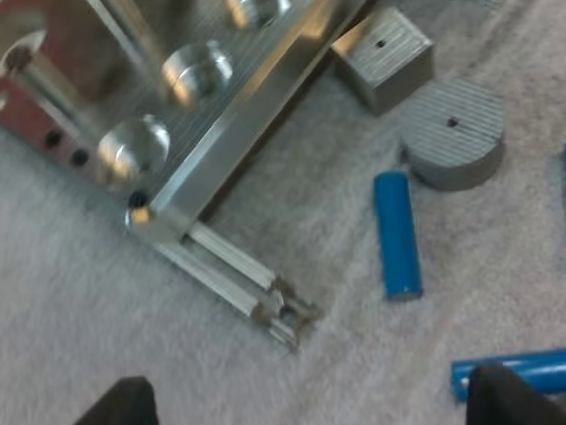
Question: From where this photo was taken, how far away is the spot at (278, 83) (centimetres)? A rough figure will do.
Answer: 37 cm

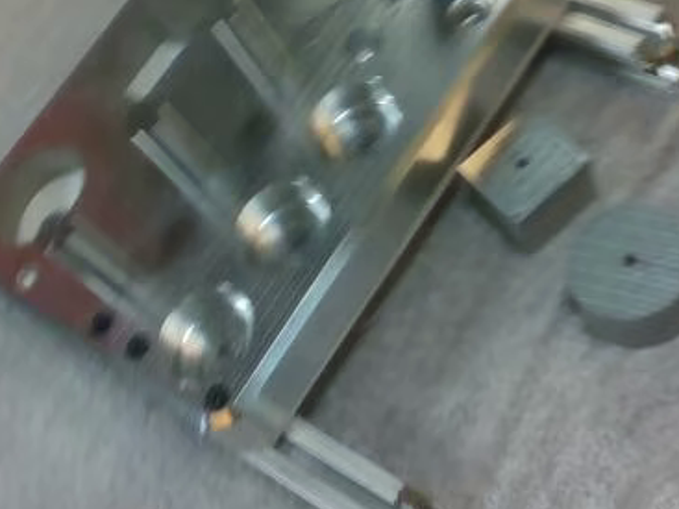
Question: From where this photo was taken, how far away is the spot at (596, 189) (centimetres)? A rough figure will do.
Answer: 46 cm

